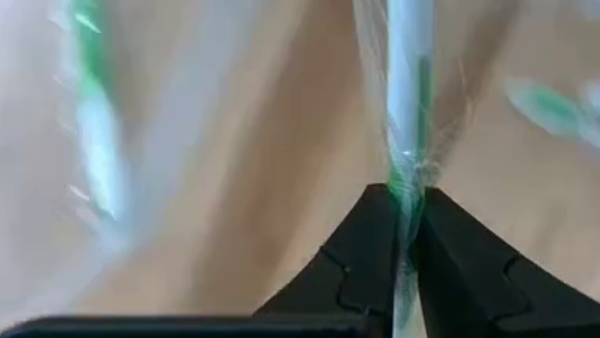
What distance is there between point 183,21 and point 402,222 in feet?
0.609

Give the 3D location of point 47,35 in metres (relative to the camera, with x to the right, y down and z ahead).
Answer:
(-0.123, -0.066, 0.259)

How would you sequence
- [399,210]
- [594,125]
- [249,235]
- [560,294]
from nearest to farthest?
[560,294] → [399,210] → [594,125] → [249,235]

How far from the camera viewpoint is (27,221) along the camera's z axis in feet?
0.910

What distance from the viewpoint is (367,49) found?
0.740ft

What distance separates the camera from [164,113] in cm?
25.3

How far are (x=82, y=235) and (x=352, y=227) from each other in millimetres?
221

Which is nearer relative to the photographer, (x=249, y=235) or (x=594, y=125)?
(x=594, y=125)

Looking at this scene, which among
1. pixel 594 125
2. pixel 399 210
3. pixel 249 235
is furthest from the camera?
pixel 249 235

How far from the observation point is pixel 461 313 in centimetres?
6.6

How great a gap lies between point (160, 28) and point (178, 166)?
0.219 feet

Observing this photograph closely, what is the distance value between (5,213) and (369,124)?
19.4 cm

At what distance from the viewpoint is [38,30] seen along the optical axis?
0.851 ft

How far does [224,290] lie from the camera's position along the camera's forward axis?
0.863ft

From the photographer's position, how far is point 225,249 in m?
0.259

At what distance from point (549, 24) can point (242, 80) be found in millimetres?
141

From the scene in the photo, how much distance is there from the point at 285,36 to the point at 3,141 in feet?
0.512

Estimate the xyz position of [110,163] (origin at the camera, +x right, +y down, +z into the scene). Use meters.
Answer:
(-0.090, -0.003, 0.254)

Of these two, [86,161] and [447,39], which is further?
[86,161]

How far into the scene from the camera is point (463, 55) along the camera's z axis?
21.8 cm

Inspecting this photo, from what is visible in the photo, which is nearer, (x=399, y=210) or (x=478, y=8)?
(x=399, y=210)

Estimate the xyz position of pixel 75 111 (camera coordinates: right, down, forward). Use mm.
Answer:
(-109, -29, 259)

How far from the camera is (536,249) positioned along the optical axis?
0.738 ft
